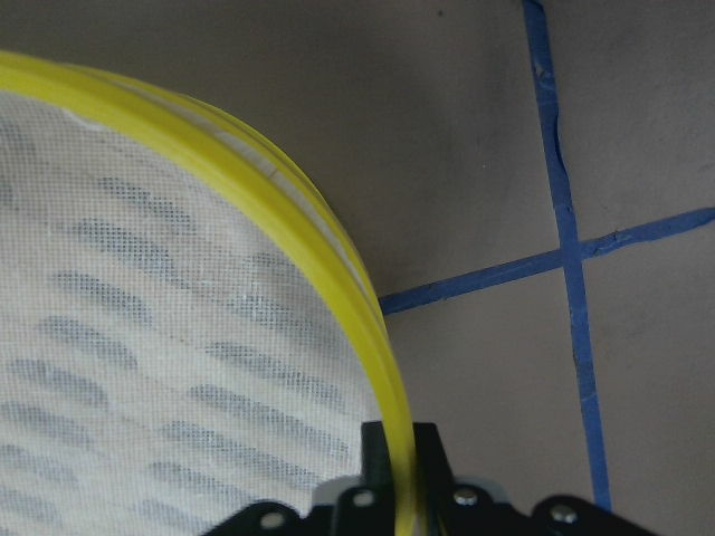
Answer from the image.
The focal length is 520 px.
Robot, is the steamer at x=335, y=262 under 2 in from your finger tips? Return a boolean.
False
